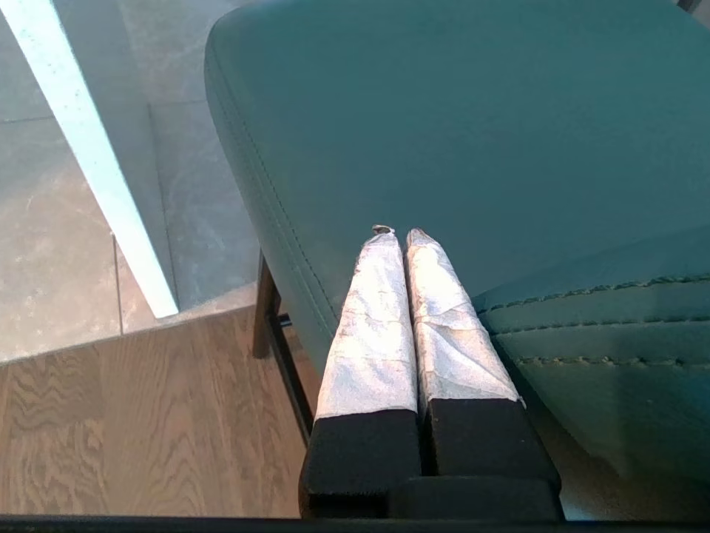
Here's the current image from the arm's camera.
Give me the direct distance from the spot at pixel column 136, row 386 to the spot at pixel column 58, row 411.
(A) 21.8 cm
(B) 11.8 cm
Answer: (B)
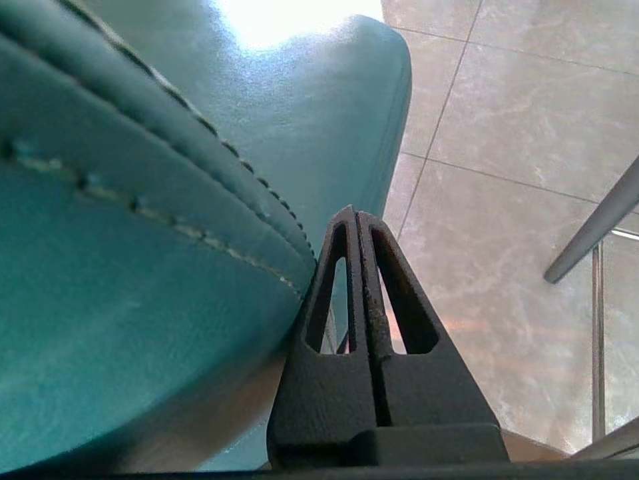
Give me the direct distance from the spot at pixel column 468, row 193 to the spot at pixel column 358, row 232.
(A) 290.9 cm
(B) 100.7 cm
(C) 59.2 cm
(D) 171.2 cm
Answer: (B)
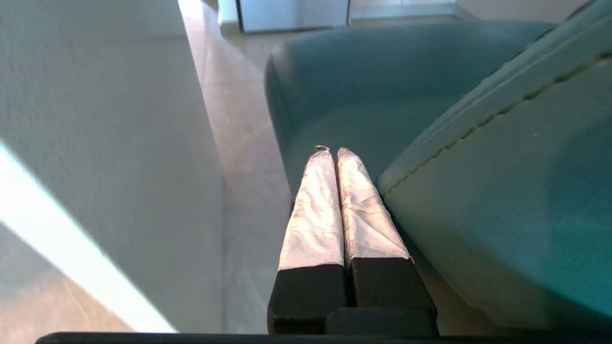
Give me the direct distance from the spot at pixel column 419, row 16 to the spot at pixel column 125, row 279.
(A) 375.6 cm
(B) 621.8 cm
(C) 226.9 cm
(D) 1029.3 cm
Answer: (C)
